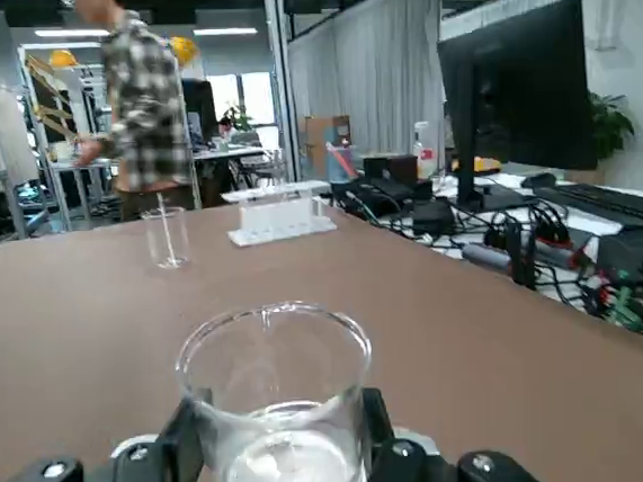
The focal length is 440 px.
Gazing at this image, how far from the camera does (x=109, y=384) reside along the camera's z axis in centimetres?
43.1

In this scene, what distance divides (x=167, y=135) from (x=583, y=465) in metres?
1.737

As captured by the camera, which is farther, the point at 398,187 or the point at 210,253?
the point at 398,187

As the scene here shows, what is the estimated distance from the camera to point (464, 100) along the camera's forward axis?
1.085 m

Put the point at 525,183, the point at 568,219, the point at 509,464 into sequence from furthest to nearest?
the point at 525,183, the point at 568,219, the point at 509,464

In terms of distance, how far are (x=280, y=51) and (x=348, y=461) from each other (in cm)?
130.6

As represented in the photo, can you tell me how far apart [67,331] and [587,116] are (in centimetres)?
92.3

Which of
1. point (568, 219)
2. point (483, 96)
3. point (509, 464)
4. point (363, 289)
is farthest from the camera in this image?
point (483, 96)

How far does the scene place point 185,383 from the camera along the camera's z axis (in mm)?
135

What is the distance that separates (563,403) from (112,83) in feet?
5.910

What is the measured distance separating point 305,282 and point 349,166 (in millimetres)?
687

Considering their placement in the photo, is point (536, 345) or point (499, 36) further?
point (499, 36)

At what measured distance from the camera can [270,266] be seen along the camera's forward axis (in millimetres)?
749

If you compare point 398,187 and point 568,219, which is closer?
point 568,219

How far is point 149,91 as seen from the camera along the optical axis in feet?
5.435

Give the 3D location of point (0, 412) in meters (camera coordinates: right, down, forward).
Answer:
(-0.303, 0.162, 0.398)

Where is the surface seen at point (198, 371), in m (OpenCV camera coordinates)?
(-0.045, 0.047, 0.156)

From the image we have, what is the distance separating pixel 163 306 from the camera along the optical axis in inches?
24.07

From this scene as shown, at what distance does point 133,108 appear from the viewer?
164.7 centimetres

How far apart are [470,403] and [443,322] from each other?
0.148 metres

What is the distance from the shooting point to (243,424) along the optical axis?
127 millimetres

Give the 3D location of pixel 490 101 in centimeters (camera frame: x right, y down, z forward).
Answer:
(39.7, -32.7, 103.8)

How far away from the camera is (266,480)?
13.5 centimetres
